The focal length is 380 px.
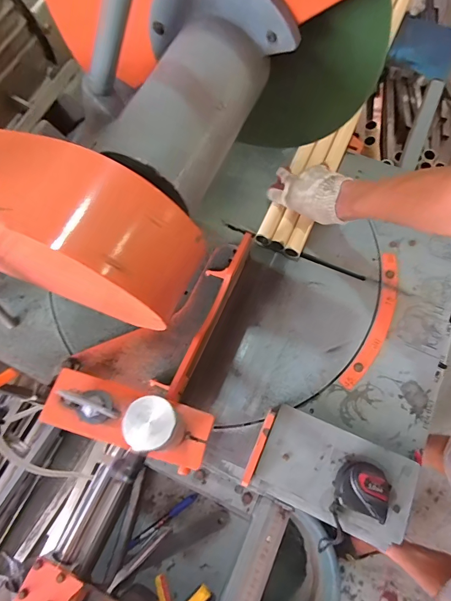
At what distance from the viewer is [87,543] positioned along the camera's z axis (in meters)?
0.564

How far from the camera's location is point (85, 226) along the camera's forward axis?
0.690 feet

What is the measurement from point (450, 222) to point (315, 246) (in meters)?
0.270

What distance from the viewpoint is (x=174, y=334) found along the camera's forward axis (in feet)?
1.982

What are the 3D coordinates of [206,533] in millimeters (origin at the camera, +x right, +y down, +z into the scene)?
(-31, 372, 594)

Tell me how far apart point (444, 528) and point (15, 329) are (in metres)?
1.271

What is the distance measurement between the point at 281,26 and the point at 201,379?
1.432 ft

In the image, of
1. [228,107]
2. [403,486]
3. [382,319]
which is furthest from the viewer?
[382,319]

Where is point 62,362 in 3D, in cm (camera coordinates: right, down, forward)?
(-25.0, 9.5, 57.8)

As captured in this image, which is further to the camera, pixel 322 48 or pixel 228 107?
pixel 322 48

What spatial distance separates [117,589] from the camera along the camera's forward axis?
0.561 meters

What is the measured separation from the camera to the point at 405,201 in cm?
44.6

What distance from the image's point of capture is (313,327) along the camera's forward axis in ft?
2.013

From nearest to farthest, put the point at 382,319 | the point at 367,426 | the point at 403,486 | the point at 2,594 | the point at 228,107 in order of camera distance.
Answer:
the point at 228,107
the point at 403,486
the point at 367,426
the point at 382,319
the point at 2,594

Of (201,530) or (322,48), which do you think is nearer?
(322,48)

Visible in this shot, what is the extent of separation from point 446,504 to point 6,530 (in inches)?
51.89

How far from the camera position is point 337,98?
14.27 inches

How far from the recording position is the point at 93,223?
21.2 cm

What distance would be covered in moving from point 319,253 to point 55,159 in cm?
51.0

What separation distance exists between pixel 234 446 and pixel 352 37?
19.54 inches

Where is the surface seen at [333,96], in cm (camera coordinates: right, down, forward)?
(10.3, -19.5, 36.1)

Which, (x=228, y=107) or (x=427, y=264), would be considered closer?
(x=228, y=107)

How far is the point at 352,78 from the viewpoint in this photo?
34.2cm
